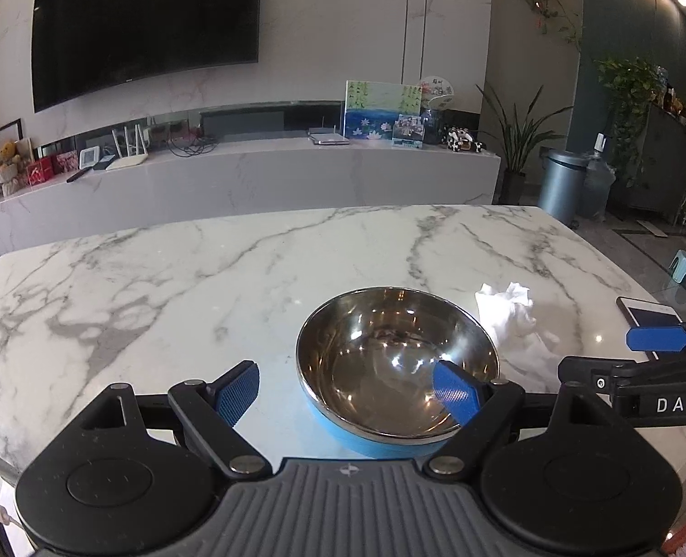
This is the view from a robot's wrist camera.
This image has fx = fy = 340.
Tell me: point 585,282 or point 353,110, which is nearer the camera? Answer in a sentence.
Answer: Point 585,282 is closer.
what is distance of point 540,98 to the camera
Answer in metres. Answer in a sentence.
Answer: I'd say 1.61 meters.
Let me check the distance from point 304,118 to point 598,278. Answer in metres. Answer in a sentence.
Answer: I get 1.54 meters.
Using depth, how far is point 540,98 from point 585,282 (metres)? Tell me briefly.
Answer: Straight line: 1.83 meters.
